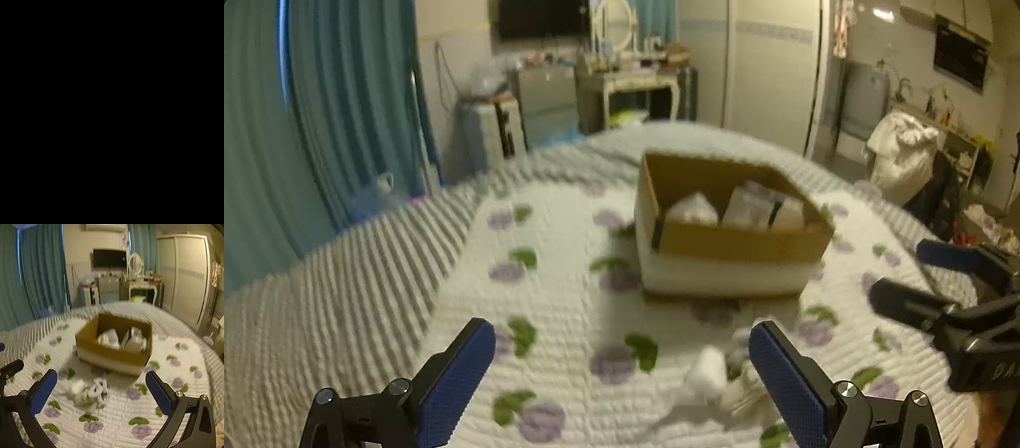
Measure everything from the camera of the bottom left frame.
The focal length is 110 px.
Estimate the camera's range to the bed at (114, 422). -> Somewhere near 19.9cm.
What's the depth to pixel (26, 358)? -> The camera is 34.0cm from pixel (26, 358).
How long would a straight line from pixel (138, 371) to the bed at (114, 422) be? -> Close to 16.1cm.
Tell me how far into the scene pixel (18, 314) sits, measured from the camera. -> The camera is 119.4cm from pixel (18, 314).
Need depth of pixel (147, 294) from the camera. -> The depth is 243.4cm.
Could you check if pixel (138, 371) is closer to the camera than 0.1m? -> no
